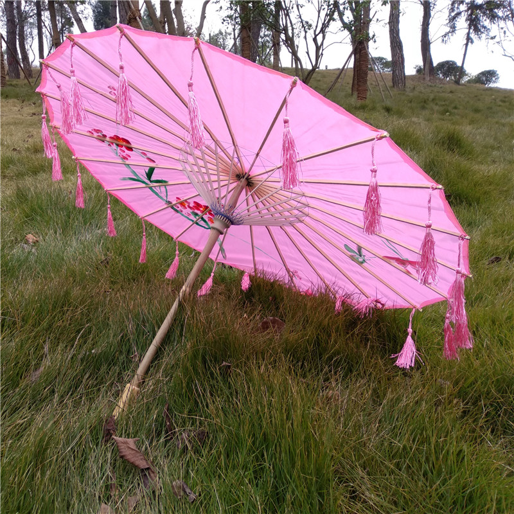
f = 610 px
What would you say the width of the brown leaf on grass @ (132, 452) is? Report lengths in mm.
About 38 millimetres.
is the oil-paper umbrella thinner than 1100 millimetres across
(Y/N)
Y.
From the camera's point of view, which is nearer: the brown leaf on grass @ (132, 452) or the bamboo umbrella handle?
The brown leaf on grass.
